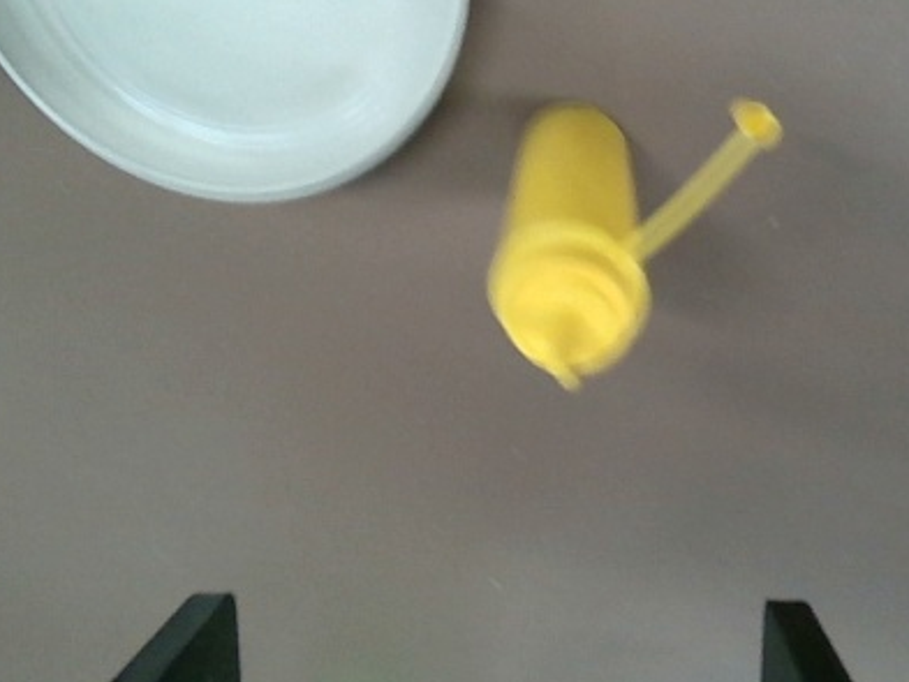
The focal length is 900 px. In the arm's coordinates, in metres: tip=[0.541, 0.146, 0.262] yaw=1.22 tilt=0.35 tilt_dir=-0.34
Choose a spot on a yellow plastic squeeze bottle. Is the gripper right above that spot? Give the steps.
Yellow plastic squeeze bottle: at (570, 285)
Going straight down, the gripper lands at: (525, 310)
Gap right in the picture ≈ 0.014 m
Gap up in the picture ≈ 0.009 m
Picture right, in the arm's axes = (cos(yaw), sin(yaw)) = (cos(1.22), sin(1.22)) = (0.344, 0.939)
Picture up, in the arm's axes = (-sin(yaw), cos(yaw)) = (-0.939, 0.344)
Move = gap right × picture right + gap up × picture up = 0.014 × (0.344, 0.939) + 0.009 × (-0.939, 0.344) = (-0.004, 0.016) m
Target = tip + move = (0.541, 0.146) + (-0.004, 0.016) = (0.537, 0.162) m
Distance to move = √((-0.004)² + 0.016²) = 0.016 m
Lined up (within 0.02 m)? 0.016 < 0.02, so yes
